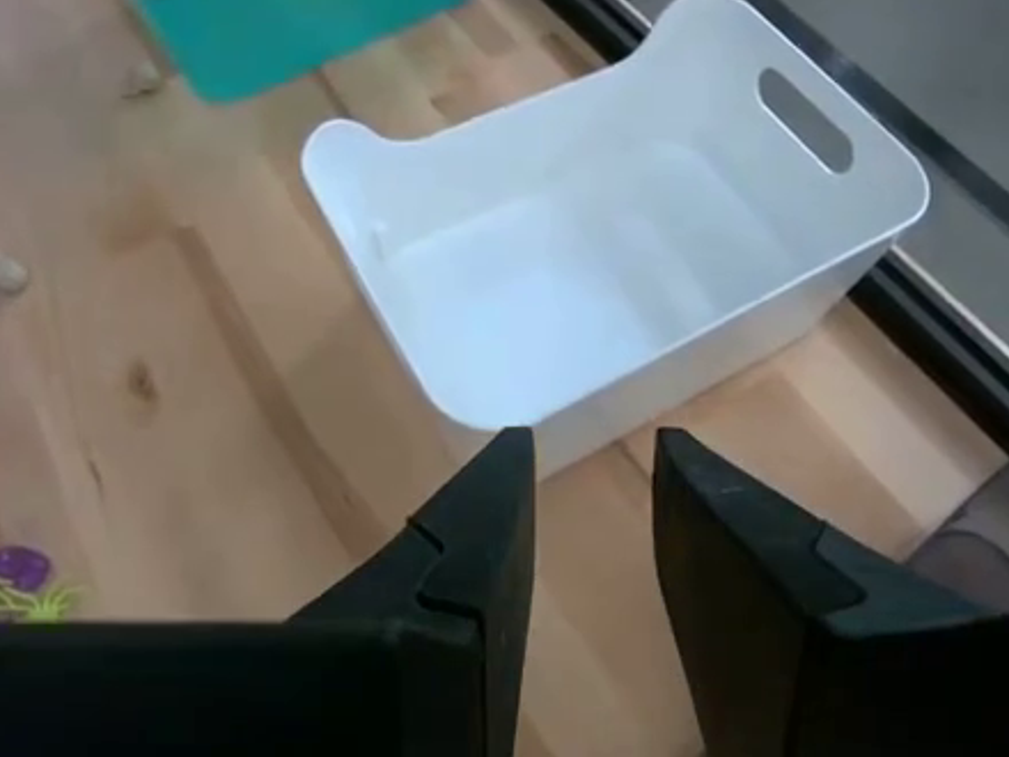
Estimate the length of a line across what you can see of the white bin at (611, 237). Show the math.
Real span ≈ 20.3 cm
Edge pixels: (387, 327), (834, 84)
Apparent span = √((834 - 387)² + (327 - 84)²) = 509 px
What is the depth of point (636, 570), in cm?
26.9
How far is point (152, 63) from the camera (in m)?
0.39
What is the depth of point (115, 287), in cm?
32.0
